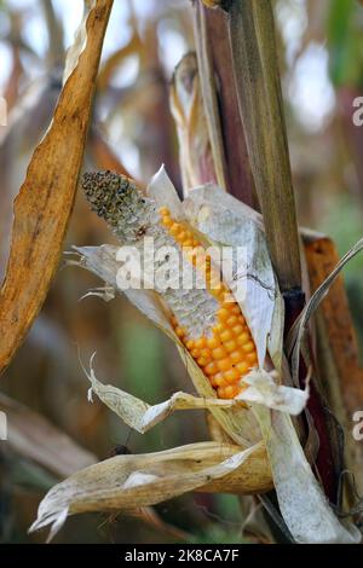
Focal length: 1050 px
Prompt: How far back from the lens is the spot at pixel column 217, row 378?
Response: Around 717 mm.

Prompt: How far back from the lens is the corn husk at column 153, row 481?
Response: Around 680 mm.

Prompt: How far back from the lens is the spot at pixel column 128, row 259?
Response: Around 733 mm.

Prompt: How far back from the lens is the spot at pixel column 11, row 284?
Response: Around 743 mm.

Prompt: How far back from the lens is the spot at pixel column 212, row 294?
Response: Around 722 mm.

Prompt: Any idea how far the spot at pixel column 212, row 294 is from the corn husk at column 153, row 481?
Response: Around 134 mm.

